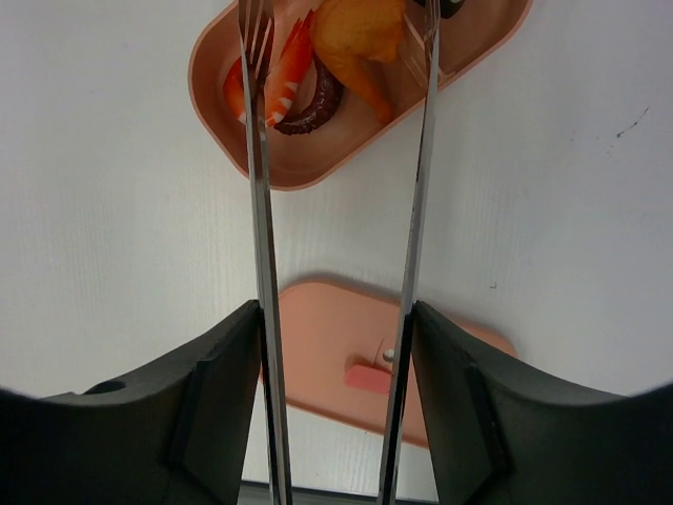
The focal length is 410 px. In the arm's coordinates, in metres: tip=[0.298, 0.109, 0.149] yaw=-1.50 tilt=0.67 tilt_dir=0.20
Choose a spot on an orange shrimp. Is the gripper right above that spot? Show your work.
Orange shrimp: pixel (284, 79)
Where the gripper would land: (357, 243)
Error right in the image ≈ -0.041 m
Error up in the image ≈ 0.101 m
Image right, in the arm's axes = (cos(yaw), sin(yaw)) = (cos(-1.50), sin(-1.50)) = (0.071, -0.997)
Image up, in the arm's axes = (-sin(yaw), cos(yaw)) = (0.997, 0.071)
Move = error right × image right + error up × image up = -0.041 × (0.071, -0.997) + 0.101 × (0.997, 0.071) = (0.098, 0.048) m
New position = tip + move = (0.298, 0.109) + (0.098, 0.048) = (0.396, 0.157) m
Length of the move = √(0.098² + 0.048²) = 0.109 m
Lined up (within 0.02 m)? 0.109 ≥ 0.02, so no
